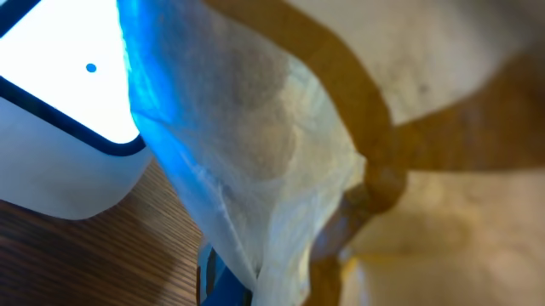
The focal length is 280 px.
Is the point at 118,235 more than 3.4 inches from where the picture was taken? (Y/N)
Y.
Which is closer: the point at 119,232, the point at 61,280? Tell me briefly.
It's the point at 61,280.
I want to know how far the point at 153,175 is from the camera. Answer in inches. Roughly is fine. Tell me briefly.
It's about 8 inches away.
